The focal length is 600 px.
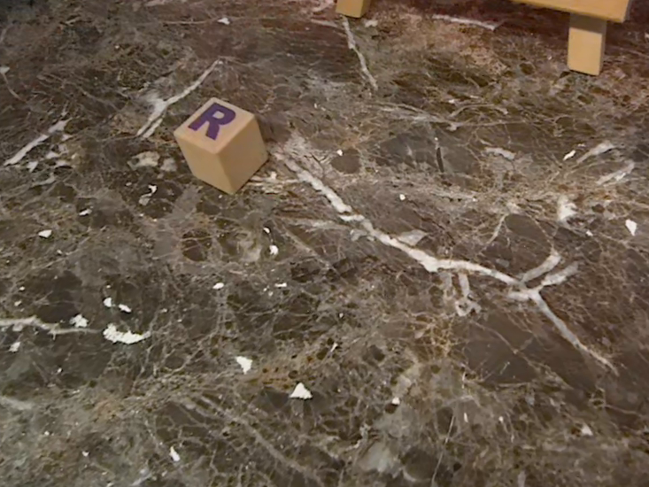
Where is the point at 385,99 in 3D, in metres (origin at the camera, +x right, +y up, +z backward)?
(0.037, 0.078, -0.340)

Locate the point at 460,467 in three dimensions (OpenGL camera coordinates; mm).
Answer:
(52, -76, -218)

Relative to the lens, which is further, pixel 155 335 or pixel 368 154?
pixel 368 154

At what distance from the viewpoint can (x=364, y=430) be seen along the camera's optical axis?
0.766ft

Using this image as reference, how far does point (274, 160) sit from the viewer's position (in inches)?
12.89

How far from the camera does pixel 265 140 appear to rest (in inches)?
13.27

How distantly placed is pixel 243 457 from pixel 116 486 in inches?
1.85

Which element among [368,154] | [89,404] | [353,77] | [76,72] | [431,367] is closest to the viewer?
[431,367]

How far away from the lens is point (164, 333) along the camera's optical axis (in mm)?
277

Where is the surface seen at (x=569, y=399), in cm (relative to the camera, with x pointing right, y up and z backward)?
(9.7, -5.7, -22.4)

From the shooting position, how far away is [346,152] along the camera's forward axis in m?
0.32

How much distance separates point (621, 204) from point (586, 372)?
0.282 feet

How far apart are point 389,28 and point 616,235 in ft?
0.65

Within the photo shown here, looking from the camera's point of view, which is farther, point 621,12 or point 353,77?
point 353,77

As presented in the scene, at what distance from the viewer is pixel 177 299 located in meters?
0.29

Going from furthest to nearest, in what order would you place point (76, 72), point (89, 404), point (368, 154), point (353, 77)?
point (76, 72), point (353, 77), point (368, 154), point (89, 404)

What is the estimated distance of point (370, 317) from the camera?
10.28 inches

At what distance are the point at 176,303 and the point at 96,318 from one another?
0.117ft

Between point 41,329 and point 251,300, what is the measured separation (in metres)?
0.09

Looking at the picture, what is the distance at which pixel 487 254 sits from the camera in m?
0.27

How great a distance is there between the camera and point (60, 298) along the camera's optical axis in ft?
0.98

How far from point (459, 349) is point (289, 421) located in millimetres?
73

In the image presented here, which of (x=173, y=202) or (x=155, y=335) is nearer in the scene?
(x=155, y=335)
